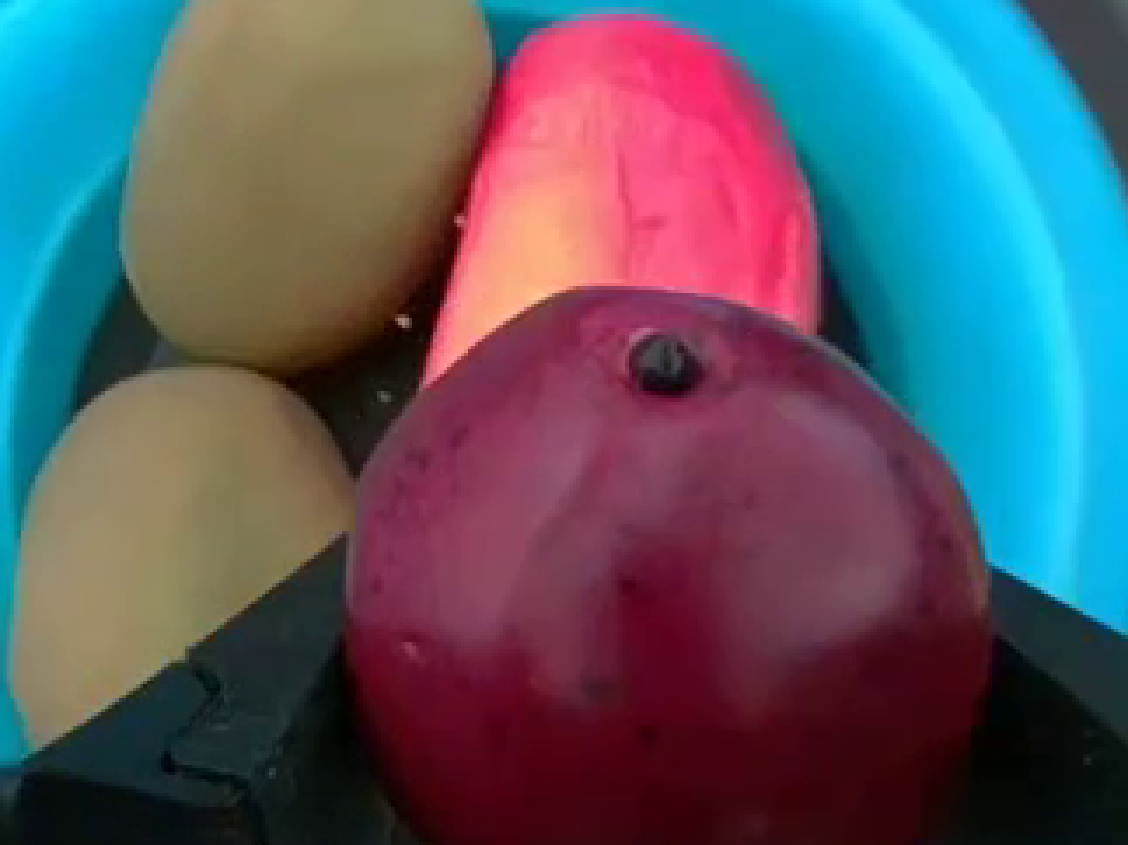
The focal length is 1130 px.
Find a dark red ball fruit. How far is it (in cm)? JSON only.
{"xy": [668, 619], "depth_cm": 6.8}
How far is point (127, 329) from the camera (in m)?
0.19
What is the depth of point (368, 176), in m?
0.16
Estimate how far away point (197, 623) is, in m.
0.13
